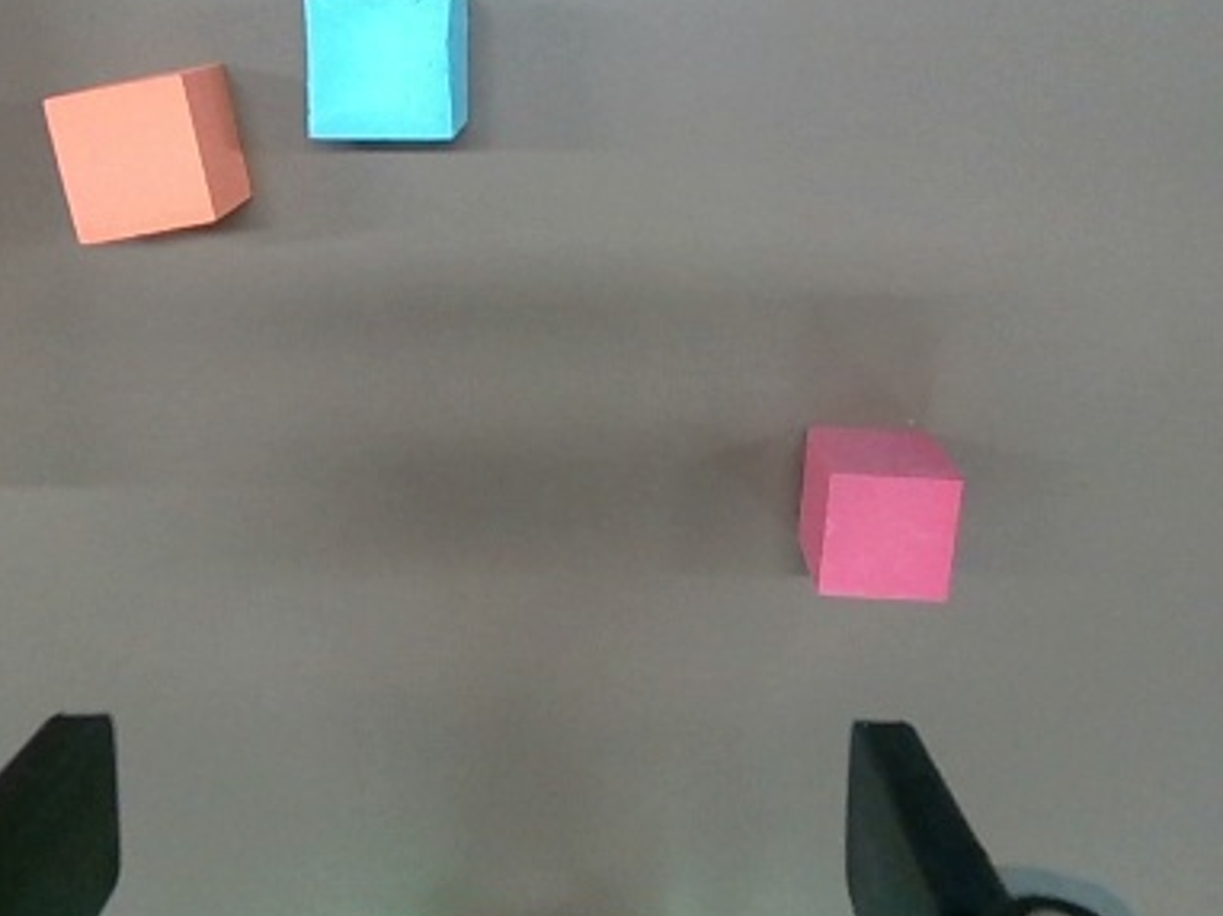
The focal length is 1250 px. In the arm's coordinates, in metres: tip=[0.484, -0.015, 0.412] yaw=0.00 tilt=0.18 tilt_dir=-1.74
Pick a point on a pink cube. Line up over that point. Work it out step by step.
Pink cube: at (882, 504)
Where the gripper would land: (571, 176)
Offset right in the picture: about 0.135 m
Offset up in the picture: about -0.136 m
Picture right, in the arm's axes = (cos(yaw), sin(yaw)) = (cos(0.00), sin(0.00)) = (1.000, 0.000)
Picture up, in the arm's axes = (-sin(yaw), cos(yaw)) = (0.000, 1.000)
Move = offset right * picture right + offset up * picture up = 0.135 * (1.000, 0.000) + (-0.136) * (0.000, 1.000) = (0.135, -0.136) m
Goal = tip + move = (0.484, -0.015) + (0.135, -0.136) = (0.619, -0.151) m
Length of the move = sqrt(0.135^2 + (-0.136)^2) = 0.192 m
Lined up before moving (within 0.02 m)? 0.192 >= 0.02, so no
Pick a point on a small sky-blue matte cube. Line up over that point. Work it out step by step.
Small sky-blue matte cube: at (388, 75)
Where the gripper would land: (571, 176)
Offset right in the picture: about -0.071 m
Offset up in the picture: about 0.053 m
Picture right, in the arm's axes = (cos(yaw), sin(yaw)) = (cos(0.00), sin(0.00)) = (1.000, 0.000)
Picture up, in the arm's axes = (-sin(yaw), cos(yaw)) = (0.000, 1.000)
Move = offset right * picture right + offset up * picture up = -0.071 * (1.000, 0.000) + 0.053 * (0.000, 1.000) = (-0.071, 0.053) m
Goal = tip + move = (0.484, -0.015) + (-0.071, 0.053) = (0.413, 0.038) m
Length of the move = sqrt((-0.071)^2 + 0.053^2) = 0.089 m
Lined up before moving (within 0.02 m)? 0.089 >= 0.02, so no
